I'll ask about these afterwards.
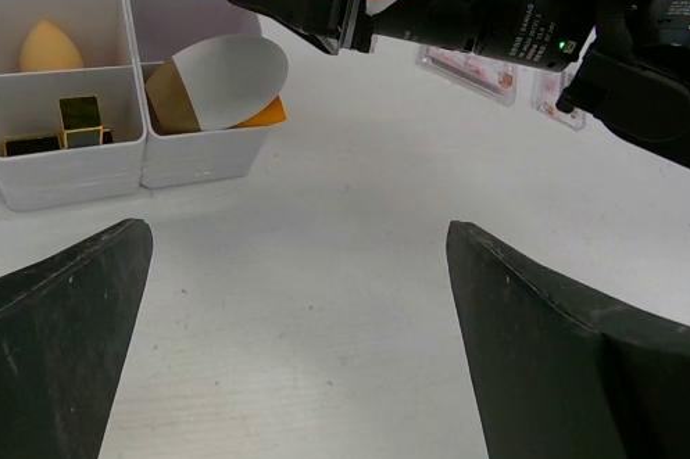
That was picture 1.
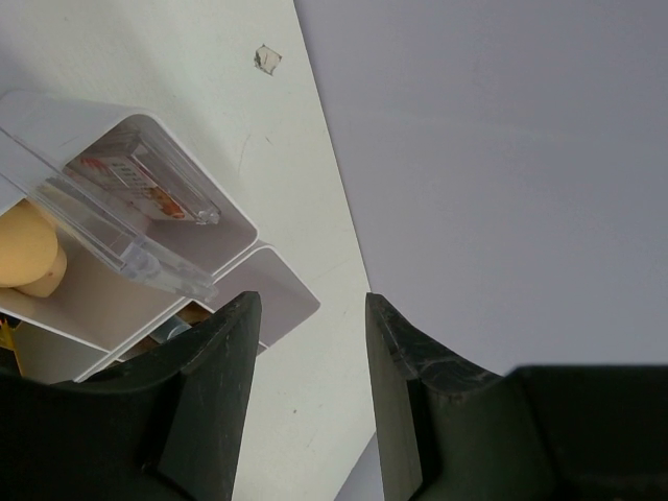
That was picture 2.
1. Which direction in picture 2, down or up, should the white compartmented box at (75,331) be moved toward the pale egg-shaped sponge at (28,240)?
up
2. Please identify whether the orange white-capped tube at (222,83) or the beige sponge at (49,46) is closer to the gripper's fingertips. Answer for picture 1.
orange white-capped tube
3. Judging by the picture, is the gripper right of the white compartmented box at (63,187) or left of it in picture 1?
right
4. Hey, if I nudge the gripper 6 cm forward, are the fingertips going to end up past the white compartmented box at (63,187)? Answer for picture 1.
no
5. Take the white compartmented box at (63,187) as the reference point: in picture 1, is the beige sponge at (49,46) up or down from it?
up
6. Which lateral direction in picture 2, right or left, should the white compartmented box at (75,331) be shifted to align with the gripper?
right
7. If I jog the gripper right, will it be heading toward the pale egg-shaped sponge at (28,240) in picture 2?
no
